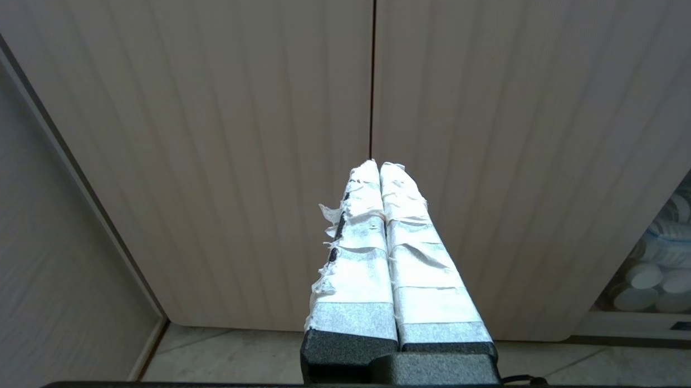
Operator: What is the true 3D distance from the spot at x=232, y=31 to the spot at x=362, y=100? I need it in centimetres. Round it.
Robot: 16 cm
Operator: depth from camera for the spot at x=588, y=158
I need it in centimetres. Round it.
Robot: 47 cm
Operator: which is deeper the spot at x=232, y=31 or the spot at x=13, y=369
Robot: the spot at x=13, y=369
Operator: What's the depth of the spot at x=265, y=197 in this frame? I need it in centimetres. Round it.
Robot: 54 cm
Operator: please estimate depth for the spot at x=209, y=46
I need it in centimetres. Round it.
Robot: 40 cm
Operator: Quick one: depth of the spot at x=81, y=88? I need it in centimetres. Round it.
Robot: 44 cm
